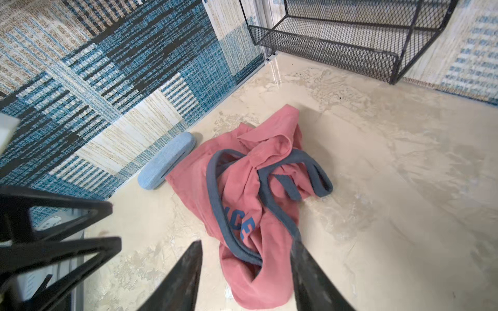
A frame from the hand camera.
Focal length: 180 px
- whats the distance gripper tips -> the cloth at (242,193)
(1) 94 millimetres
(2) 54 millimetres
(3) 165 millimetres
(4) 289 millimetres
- (3) 165 millimetres
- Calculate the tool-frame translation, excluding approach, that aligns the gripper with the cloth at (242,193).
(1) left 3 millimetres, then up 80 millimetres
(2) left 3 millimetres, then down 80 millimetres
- (2) left 3 millimetres, then down 80 millimetres
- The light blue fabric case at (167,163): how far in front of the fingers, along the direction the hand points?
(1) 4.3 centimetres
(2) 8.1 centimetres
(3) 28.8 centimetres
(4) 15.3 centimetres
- (3) 28.8 centimetres
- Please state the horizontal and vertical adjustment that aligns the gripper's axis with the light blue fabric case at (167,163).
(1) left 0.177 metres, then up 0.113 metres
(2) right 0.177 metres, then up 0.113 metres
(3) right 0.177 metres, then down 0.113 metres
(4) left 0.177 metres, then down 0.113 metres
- (4) left 0.177 metres, then down 0.113 metres
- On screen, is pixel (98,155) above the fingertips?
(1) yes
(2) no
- (1) yes
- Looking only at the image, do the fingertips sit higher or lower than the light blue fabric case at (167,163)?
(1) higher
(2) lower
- (2) lower
